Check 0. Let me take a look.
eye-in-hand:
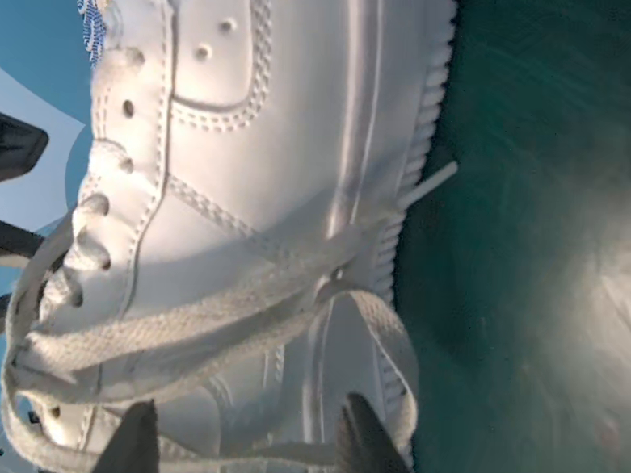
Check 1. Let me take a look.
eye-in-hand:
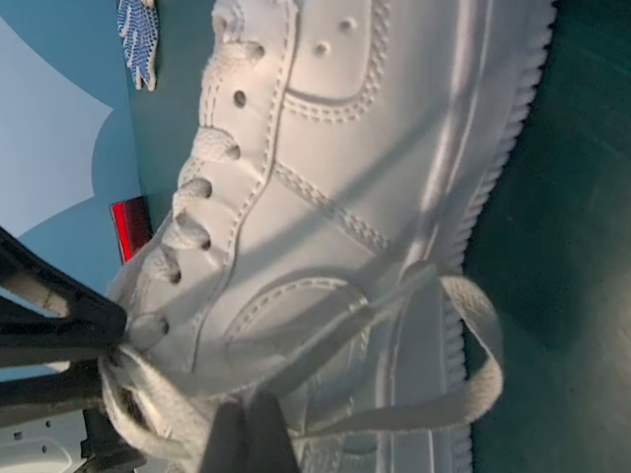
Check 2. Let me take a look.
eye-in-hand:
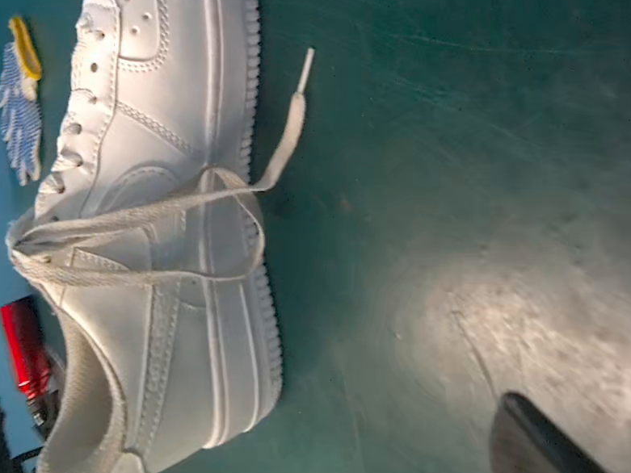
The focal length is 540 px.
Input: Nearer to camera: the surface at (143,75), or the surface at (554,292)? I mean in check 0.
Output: Looking at the surface at (143,75) and the surface at (554,292), what sits nearer the lens is the surface at (143,75).
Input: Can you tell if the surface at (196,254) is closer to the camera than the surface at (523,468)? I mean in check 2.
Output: no
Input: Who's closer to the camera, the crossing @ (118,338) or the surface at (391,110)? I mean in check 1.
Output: The nearer to the camera, of the crossing @ (118,338) and the surface at (391,110), is the surface at (391,110).
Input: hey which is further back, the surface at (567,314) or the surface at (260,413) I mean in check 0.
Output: Comparing the surface at (260,413) and the surface at (567,314), the more distant object is the surface at (260,413).
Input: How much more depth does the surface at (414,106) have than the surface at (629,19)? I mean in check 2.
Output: The surface at (414,106) sits deeper in the scene than the surface at (629,19), by 0.052 meters.
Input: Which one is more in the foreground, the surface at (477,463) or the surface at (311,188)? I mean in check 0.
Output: Depth-wise, of the surface at (477,463) and the surface at (311,188), the nearer is the surface at (311,188).
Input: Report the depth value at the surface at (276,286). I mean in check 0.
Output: Relative to the camera, the surface at (276,286) sits at a depth of 0.133 meters.
